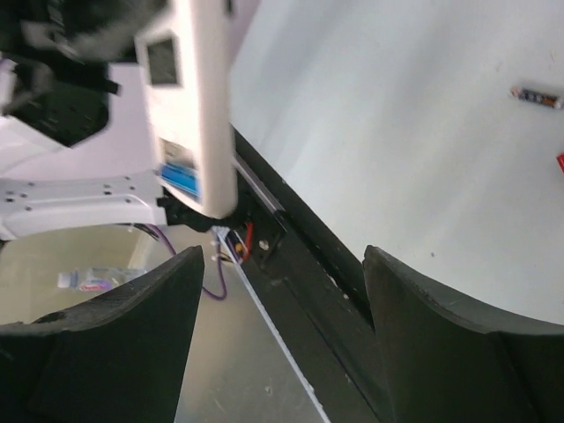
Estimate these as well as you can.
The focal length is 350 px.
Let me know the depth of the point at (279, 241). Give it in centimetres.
Roughly 49.5 centimetres.
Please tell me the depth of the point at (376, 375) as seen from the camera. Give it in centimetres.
Roughly 35.8 centimetres.
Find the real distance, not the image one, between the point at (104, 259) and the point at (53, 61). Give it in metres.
Roughly 0.705 metres.
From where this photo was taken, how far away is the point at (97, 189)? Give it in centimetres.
Roughly 43.0 centimetres.
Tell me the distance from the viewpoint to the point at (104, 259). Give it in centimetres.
Roughly 85.4 centimetres.
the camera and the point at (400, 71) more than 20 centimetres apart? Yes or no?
Yes.
